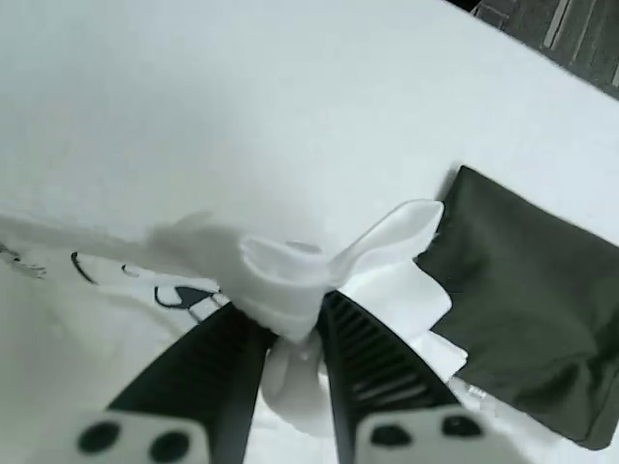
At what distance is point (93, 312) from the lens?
295 millimetres

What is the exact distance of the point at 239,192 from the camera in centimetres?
32.4

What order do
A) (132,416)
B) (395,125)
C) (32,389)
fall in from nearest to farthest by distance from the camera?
(132,416) < (32,389) < (395,125)

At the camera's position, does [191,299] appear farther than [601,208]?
No

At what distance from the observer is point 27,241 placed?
29.2 cm

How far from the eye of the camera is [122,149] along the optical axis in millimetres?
315

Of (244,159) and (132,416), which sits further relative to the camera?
(244,159)

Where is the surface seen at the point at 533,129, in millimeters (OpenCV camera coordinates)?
(183, -89, 375)

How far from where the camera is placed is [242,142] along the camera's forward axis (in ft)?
1.085

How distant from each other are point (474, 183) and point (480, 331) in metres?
0.112

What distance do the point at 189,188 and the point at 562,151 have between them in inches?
12.24

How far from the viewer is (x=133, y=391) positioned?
8.5cm

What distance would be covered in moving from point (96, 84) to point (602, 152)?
416 mm

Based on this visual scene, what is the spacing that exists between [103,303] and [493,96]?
347mm

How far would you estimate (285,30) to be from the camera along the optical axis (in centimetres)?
35.3

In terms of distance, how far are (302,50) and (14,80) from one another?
8.32 inches

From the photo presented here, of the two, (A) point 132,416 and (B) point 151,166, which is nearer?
(A) point 132,416

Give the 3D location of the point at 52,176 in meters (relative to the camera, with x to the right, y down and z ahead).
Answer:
(-0.185, -0.039, 0.304)

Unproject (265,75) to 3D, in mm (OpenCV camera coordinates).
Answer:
(-43, -123, 343)

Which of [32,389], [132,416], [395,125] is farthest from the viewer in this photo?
[395,125]

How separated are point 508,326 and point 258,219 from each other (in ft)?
0.644

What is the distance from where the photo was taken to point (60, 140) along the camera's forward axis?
0.308 metres

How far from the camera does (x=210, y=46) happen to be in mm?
340
